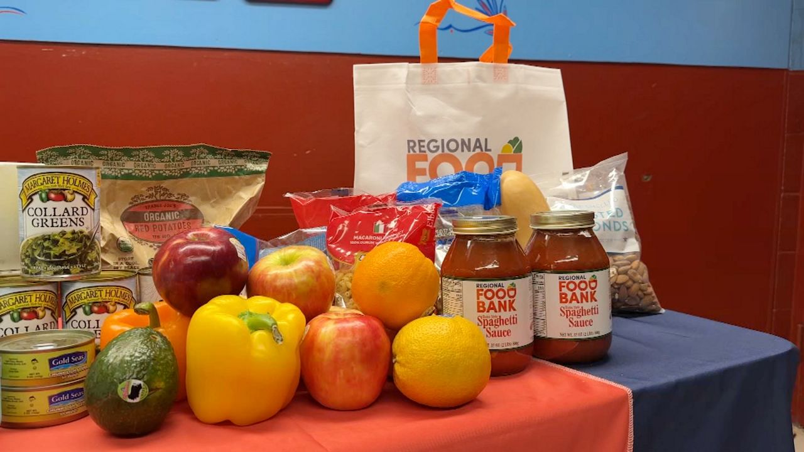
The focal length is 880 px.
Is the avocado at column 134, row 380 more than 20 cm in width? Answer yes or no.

no

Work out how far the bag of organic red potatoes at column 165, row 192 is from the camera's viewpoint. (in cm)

About 103.8 cm.

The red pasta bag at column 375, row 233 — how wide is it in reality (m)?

Close to 0.133 m.

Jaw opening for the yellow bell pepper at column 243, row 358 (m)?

That'd be about 0.099 m.

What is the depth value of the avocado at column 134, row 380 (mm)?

Close to 696 mm.

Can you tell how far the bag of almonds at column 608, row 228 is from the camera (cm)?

Depth: 109.2 cm.

